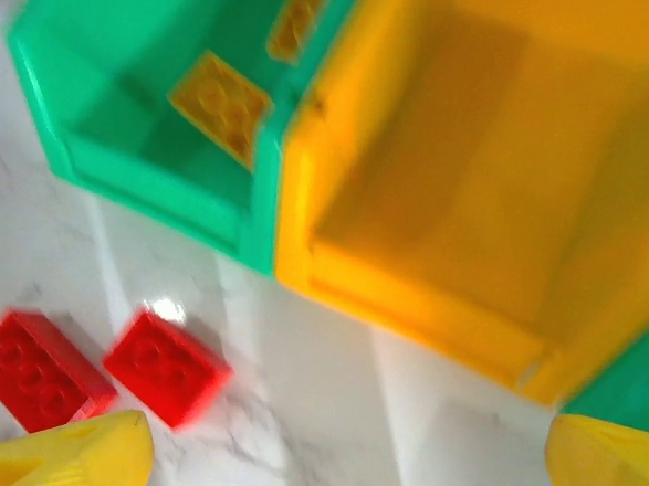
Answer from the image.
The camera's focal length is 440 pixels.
- Would turning the camera to the right make the yellow lego at 220,102 drift toward the edge of the frame?
A: no
B: yes
- B
- To tow the yellow lego at 220,102 toward the nearer side edge of the picture, do you pull it right?
A: yes
B: no
- B
